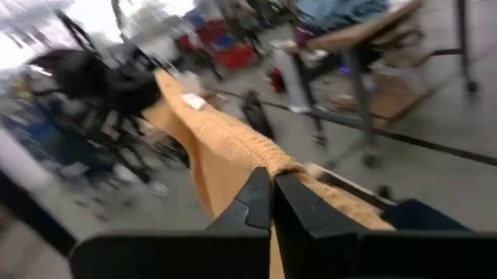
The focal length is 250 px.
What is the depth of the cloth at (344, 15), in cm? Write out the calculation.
Actual span: about 48.9 cm
Opposite edges: (300, 15), (379, 15)
Apparent span = 379 - 300 = 79 px
Distance = focal length * actual span / apparent span = 250 * 48.9 / 79 = 154.7 cm
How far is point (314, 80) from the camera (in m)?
2.159
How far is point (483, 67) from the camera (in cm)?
238.0
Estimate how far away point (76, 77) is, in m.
0.366
